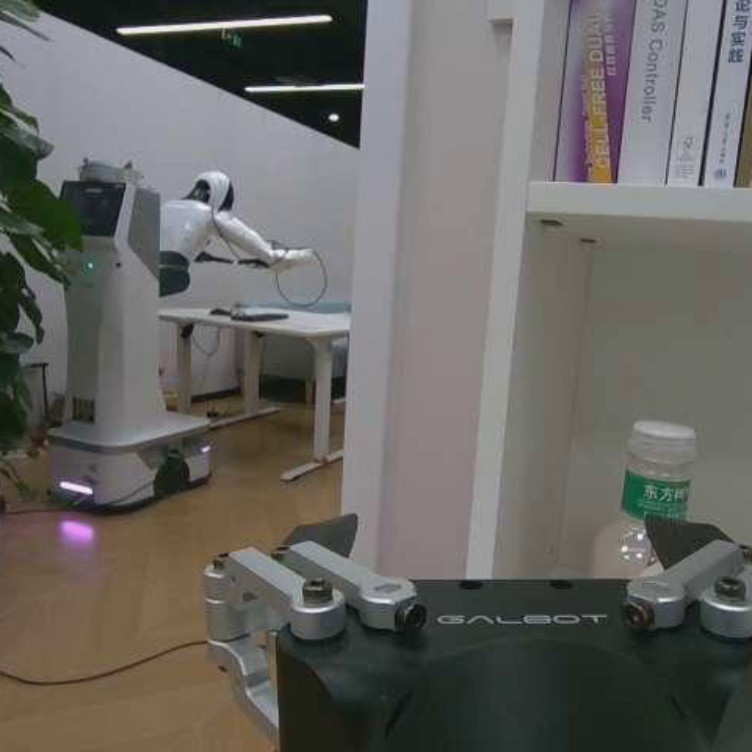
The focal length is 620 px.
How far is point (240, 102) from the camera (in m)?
4.27
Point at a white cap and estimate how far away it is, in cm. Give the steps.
Location: (661, 442)
Opposite edges: (629, 437), (696, 448)
Apparent size = √((696 - 629)² + (448 - 437)²) = 68 px
Physical size ≈ 4.1 cm
Depth = focal length · physical size / apparent size = 620 · 4.1 / 68 = 37.4 cm
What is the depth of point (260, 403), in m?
4.21
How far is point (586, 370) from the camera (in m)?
0.60
